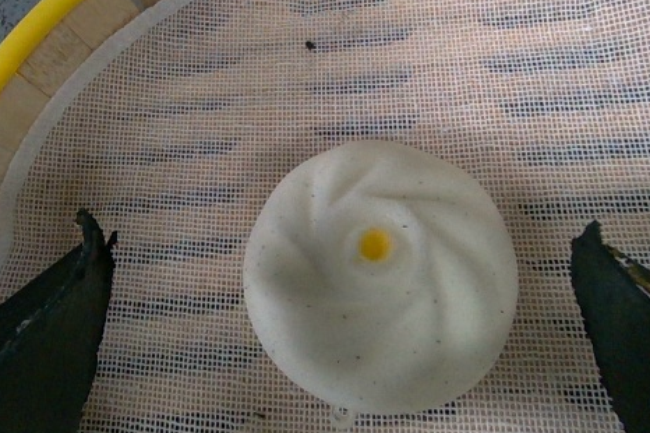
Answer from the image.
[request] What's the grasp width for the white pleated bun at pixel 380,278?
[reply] 5.5 cm
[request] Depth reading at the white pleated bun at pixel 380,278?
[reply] 10.2 cm
